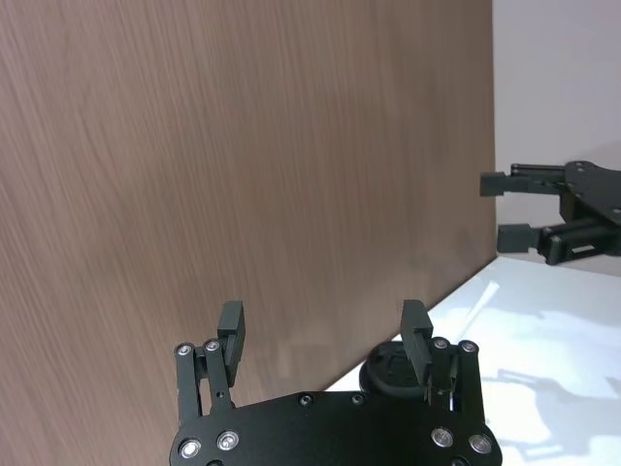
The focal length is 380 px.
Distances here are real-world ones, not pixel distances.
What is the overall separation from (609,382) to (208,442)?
510mm

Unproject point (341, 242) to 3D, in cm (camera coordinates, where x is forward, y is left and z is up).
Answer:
(48.7, -4.0, -0.9)

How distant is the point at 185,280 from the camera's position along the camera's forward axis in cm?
35.4

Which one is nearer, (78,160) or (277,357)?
(78,160)

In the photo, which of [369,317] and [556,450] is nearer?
[556,450]

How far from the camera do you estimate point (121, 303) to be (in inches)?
12.55

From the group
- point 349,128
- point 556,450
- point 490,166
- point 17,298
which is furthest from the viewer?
point 490,166

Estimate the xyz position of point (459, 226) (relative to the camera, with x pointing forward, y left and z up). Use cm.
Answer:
(68.9, -27.2, 1.5)

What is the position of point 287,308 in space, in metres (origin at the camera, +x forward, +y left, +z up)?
(0.442, 0.025, -0.085)

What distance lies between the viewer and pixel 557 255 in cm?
22.7

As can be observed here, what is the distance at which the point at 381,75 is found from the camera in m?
0.493

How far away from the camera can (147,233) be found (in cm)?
32.5

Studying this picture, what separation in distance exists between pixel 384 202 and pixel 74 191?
0.377 metres

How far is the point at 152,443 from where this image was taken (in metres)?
0.354

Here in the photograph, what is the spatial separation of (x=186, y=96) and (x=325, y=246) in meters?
0.230

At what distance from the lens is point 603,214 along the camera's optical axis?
0.225m

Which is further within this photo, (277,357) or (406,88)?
(406,88)

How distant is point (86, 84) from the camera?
28.1 cm

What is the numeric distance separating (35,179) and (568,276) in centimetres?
80.5

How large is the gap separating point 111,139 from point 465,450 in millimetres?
307

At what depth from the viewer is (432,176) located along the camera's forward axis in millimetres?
604

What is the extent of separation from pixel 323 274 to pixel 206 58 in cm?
26.9

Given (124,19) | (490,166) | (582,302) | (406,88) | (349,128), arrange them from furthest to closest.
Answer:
(490,166) > (582,302) > (406,88) > (349,128) > (124,19)
